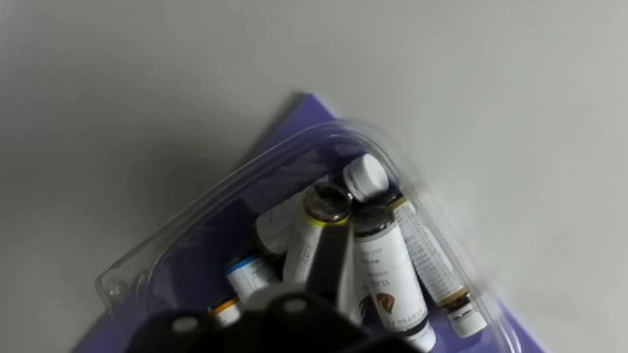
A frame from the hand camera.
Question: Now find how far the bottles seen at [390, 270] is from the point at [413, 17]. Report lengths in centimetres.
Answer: Around 12.7cm.

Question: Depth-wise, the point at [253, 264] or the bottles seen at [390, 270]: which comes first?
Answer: The bottles seen at [390, 270].

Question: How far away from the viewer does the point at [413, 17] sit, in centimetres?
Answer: Around 30.9cm.

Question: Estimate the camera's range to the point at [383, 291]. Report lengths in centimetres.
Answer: Around 29.4cm.

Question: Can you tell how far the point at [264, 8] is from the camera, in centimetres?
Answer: Around 34.6cm.

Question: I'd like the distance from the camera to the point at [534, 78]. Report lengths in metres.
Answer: Around 0.286m.

